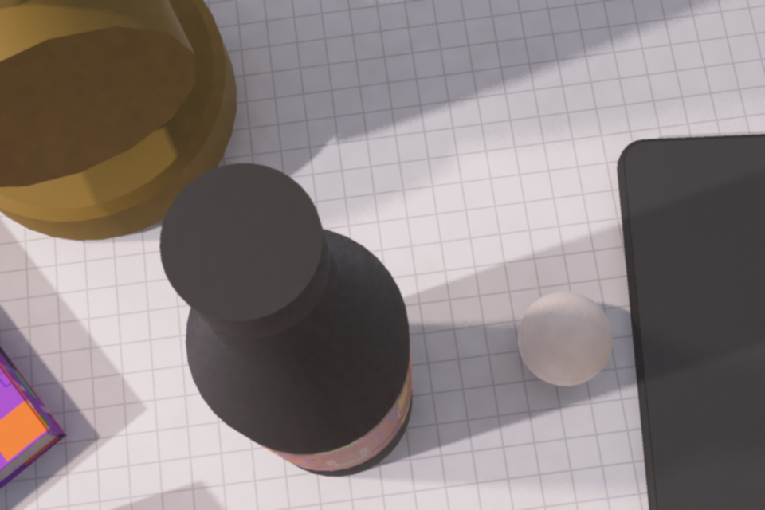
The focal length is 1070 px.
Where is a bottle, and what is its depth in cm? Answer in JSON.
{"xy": [288, 321], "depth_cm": 20.3}
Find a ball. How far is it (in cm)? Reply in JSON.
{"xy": [565, 339], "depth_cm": 38.6}
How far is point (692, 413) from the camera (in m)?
0.404
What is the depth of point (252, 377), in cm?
24.8
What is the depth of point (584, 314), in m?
0.390
